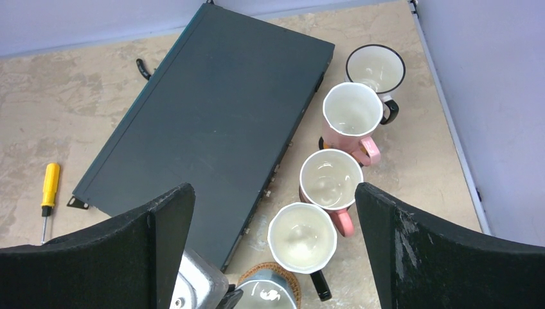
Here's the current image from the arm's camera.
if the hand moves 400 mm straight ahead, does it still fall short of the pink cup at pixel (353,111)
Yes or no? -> no
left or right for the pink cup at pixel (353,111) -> right
